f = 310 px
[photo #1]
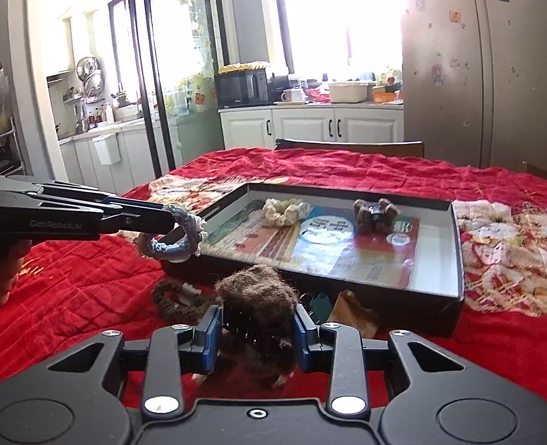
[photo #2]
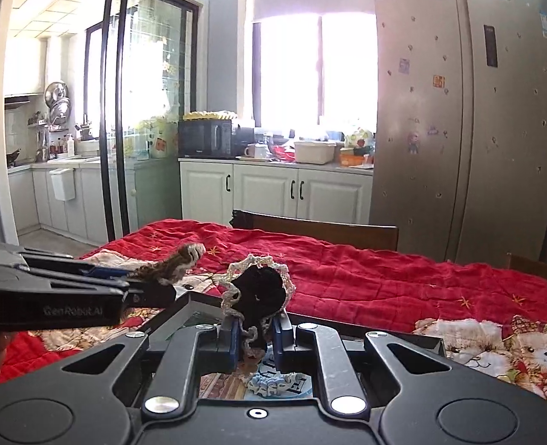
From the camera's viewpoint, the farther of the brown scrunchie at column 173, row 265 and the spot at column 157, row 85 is the spot at column 157, row 85.
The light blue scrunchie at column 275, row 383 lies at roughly 27.1 cm from the camera.
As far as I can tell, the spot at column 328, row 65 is 207.8 cm from the camera.
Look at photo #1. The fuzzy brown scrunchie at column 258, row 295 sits 12.5 cm from the camera.
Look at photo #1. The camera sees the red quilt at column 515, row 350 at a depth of 19.1 cm.
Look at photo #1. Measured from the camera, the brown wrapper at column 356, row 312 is 22.2 cm away.
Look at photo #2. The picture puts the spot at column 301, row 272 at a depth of 53.4 cm.
